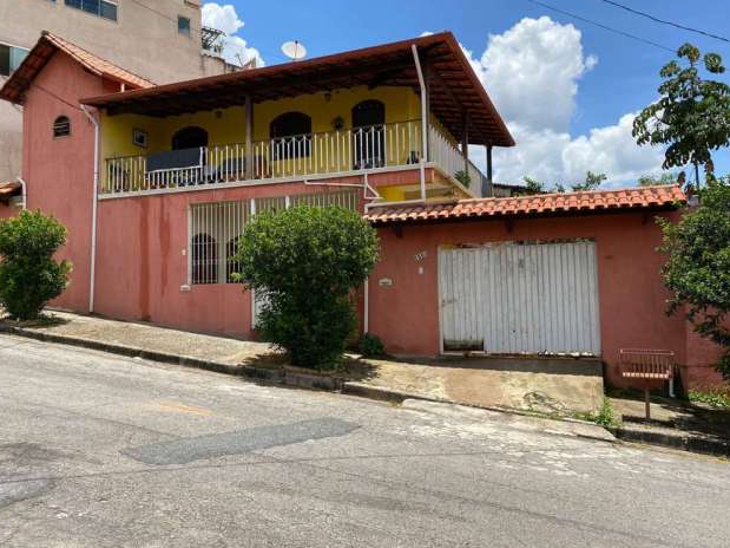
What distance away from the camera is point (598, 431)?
7.08 metres

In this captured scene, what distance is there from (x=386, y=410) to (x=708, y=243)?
4.70m

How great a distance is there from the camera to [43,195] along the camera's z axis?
1516 cm

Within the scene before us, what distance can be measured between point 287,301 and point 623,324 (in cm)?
548

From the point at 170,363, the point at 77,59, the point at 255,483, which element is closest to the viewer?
the point at 255,483

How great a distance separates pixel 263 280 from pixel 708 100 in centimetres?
1053

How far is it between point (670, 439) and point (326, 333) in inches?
196

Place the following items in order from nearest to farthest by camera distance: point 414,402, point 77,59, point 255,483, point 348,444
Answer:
point 255,483 < point 348,444 < point 414,402 < point 77,59

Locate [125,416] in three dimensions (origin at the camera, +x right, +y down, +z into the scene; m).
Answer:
(-2.53, 1.50, 6.14)

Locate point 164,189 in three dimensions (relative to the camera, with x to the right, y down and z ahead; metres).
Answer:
(-4.56, -1.92, 13.21)

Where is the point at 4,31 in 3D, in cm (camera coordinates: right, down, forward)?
(-1339, -899, 2158)

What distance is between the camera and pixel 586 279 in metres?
9.75

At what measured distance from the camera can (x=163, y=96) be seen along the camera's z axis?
43.6 ft

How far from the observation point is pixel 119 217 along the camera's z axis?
1378 cm

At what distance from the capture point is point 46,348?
1046 cm

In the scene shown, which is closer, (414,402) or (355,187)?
(414,402)

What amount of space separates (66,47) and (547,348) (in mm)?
13646

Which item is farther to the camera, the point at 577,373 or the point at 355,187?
the point at 355,187

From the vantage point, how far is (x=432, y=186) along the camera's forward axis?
11.7 m

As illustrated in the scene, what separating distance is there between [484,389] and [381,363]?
2191 millimetres

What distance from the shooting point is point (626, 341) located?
9.39 meters

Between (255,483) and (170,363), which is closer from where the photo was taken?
(255,483)

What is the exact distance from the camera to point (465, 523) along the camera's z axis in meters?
3.87
